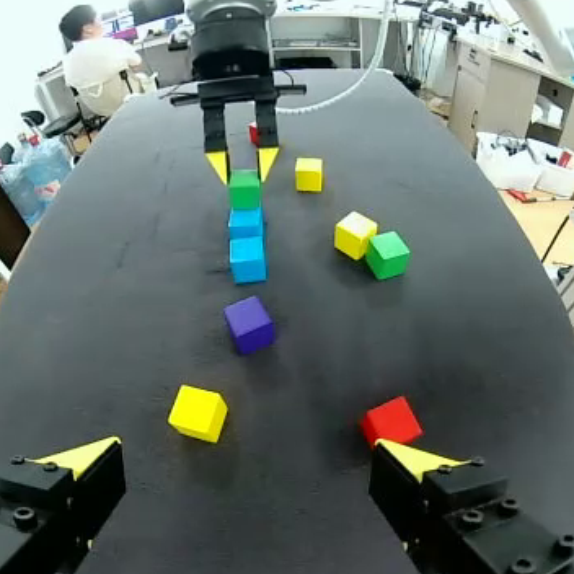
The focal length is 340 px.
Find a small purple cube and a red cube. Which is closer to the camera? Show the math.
Small purple cube: at (250, 323), depth: about 26.5 cm
Red cube: at (390, 421), depth: about 20.8 cm
Comparison: 20.8 < 26.5
Closer to the camera: red cube
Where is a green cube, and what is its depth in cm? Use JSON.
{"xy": [387, 255], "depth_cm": 28.5}
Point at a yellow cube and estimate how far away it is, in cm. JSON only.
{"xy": [199, 410], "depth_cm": 23.1}
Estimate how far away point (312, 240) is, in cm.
34.7
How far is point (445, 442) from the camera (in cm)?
21.7
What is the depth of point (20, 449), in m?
0.255
